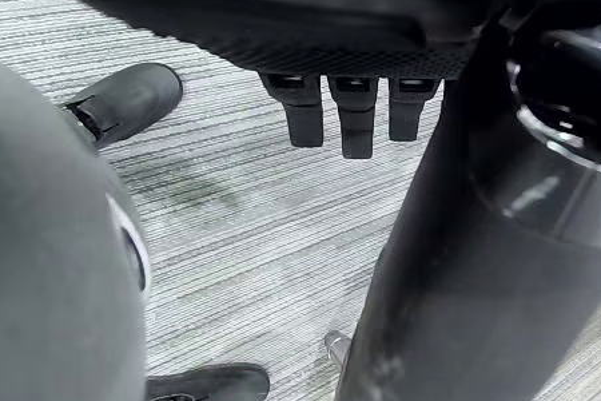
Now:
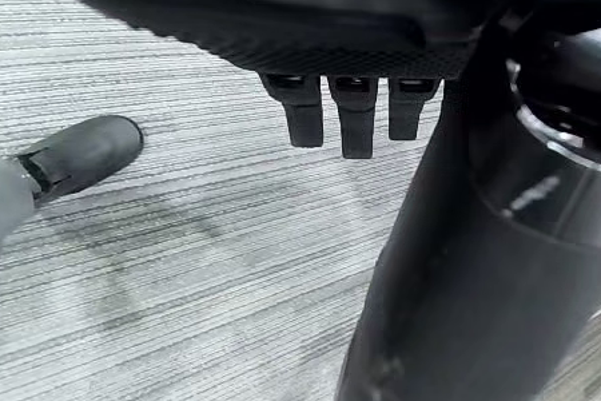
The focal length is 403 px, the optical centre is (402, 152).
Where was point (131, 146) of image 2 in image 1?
[172, 93]
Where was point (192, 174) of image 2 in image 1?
[232, 119]
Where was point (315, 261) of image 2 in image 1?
[353, 202]
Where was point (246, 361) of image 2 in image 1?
[295, 293]
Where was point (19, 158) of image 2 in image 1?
[67, 107]
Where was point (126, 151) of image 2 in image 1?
[167, 98]
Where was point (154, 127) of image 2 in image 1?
[191, 73]
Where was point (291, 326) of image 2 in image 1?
[334, 262]
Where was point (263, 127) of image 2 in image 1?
hidden
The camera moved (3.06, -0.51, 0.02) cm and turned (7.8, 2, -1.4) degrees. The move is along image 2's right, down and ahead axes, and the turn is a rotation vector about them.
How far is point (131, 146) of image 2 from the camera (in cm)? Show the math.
Same point in image 1: (172, 93)
Lens distortion: small
Without the rotation = (172, 93) rotated by (-7.8, -2, 1.4) degrees = (157, 142)
Parallax in x = 157 - 131 = 26 px
Pixels from centre = 157 - 402 = -245 px
Depth = (focal length * move right - pixels from centre * move ahead) / parallax = (403 * 3.06 - (-245) * 0.02) / 26 = (1233.18 - (-4.9)) / 26 = 1238.08 / 26 = 47.6 cm
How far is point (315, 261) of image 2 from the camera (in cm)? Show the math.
Same point in image 1: (353, 202)
Lens distortion: small
Without the rotation = (353, 202) rotated by (-7.8, -2, 1.4) degrees = (335, 258)
Parallax in x = 335 - 315 = 20 px
Pixels from centre = 335 - 402 = -67 px
Depth = (focal length * move right - pixels from centre * move ahead) / parallax = (403 * 3.06 - (-67) * 0.02) / 20 = (1233.18 - (-1.34)) / 20 = 1234.52 / 20 = 61.7 cm
